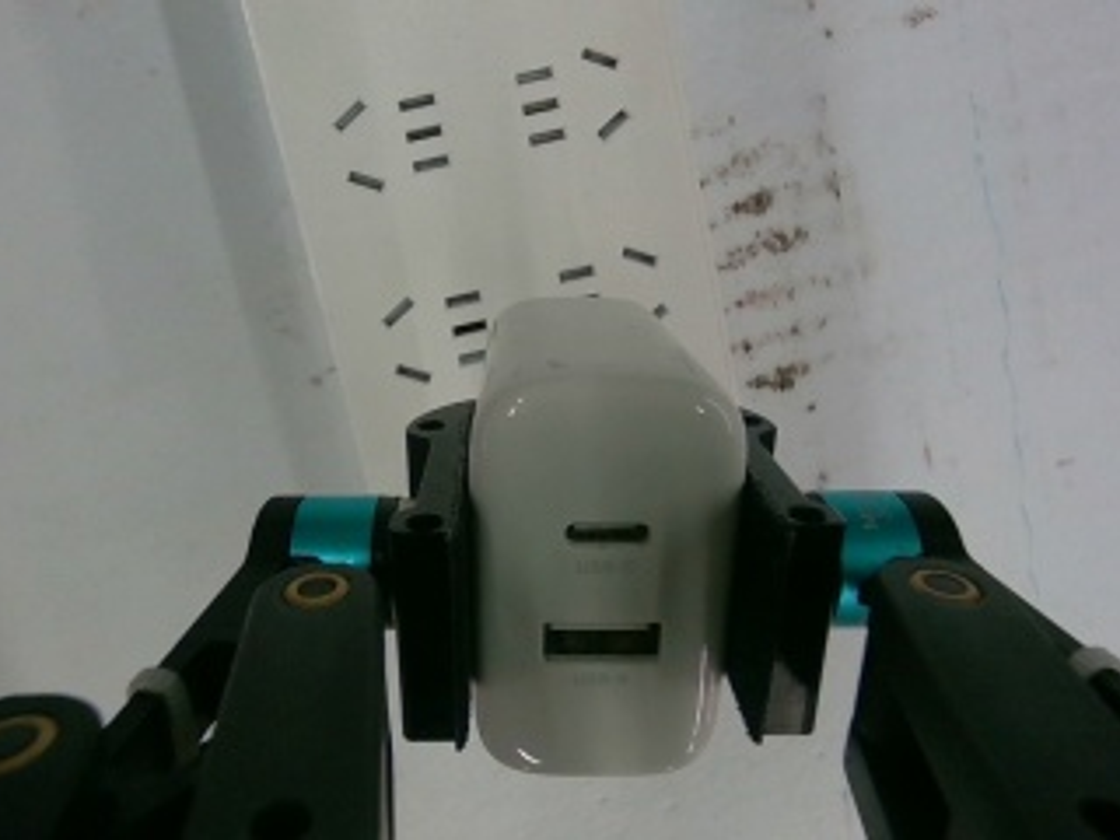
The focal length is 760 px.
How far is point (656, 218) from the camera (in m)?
0.164
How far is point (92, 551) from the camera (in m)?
0.201
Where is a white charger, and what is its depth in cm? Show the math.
Location: (610, 439)
Endpoints: (477, 537), (733, 537)
Apparent size = 733 - 477 = 256 px
Actual size ≈ 2.9 cm
Distance from the camera = focal length * actual size / apparent size = 760 * 2.9 / 256 = 8.6 cm
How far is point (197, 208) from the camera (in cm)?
18.8
